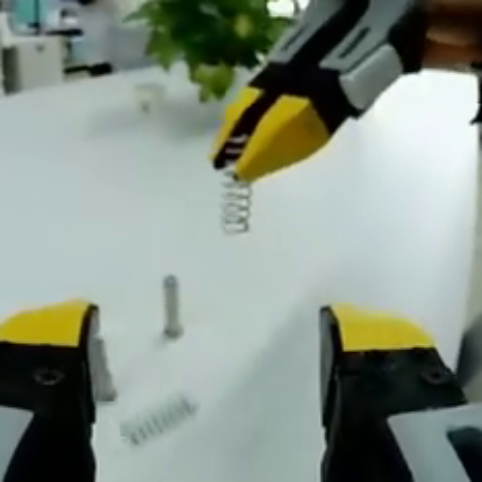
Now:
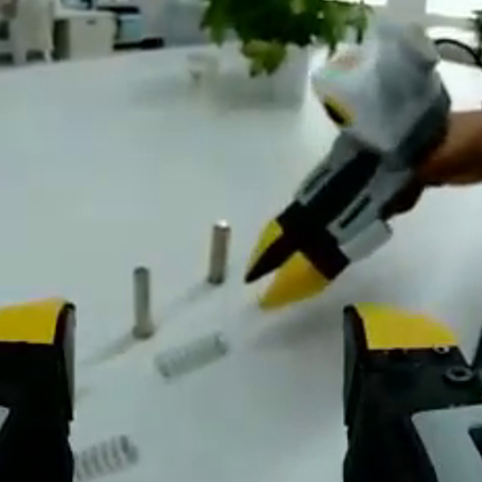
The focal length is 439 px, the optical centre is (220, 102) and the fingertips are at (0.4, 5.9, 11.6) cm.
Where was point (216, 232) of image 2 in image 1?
[169, 282]
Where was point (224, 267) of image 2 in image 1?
[180, 318]
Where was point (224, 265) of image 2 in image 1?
[180, 316]
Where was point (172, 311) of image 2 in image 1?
[133, 371]
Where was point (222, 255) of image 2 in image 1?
[177, 305]
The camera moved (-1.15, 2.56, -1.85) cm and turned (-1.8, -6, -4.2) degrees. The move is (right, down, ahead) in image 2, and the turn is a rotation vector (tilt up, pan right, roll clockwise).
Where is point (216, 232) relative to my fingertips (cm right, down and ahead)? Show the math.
In image 1: (169, 282)
Lens distortion: too large to triangulate
Depth by eye: about 34.5 cm
Right of the camera: about -0.4 cm
Down from the camera: about 10.6 cm
Offset = (right, down, depth) - fingertips = (-0.4, 10.6, 34.5) - (0.4, 5.9, 11.6) = (-0.8, 4.7, 22.9) cm
Between the fingers? no
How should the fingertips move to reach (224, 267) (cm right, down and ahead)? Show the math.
In image 1: (180, 318)
Lens distortion: too large to triangulate
Depth by eye: about 35.8 cm
Right of the camera: about 0.3 cm
Down from the camera: about 14.2 cm
Offset = (right, down, depth) - fingertips = (0.3, 14.2, 35.8) - (0.4, 5.9, 11.6) = (-0.1, 8.3, 24.2) cm
Between the fingers? no
